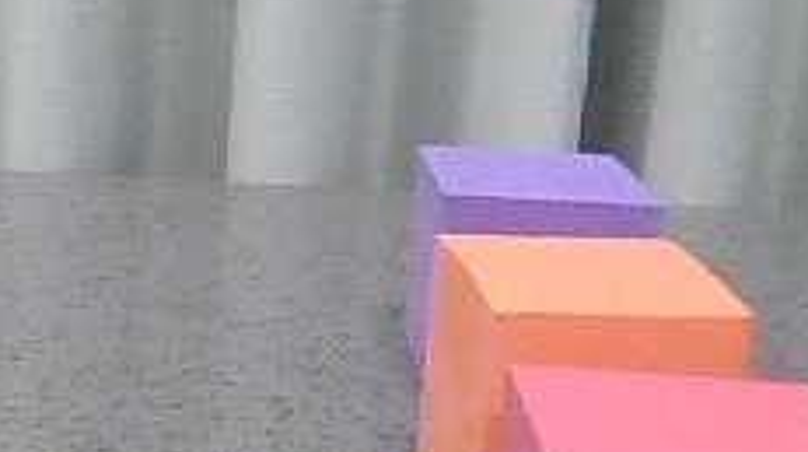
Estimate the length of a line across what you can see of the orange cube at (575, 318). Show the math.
Physical size ≈ 7.8 cm
Edge pixels: (421, 431), (678, 243)
Apparent size = √((678 − 421)² + (431 − 243)²) = 318 px
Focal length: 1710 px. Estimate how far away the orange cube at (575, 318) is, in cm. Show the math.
Depth = focal length × physical size ÷ apparent size = 1710 × 7.8 ÷ 318 = 41.9 cm
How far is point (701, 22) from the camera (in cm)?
70.4
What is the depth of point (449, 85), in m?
0.73
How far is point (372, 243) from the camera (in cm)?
64.3
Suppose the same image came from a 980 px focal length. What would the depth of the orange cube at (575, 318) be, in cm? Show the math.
Depth = focal length × physical size ÷ apparent size = 980 × 7.8 ÷ 318 = 24.0 cm
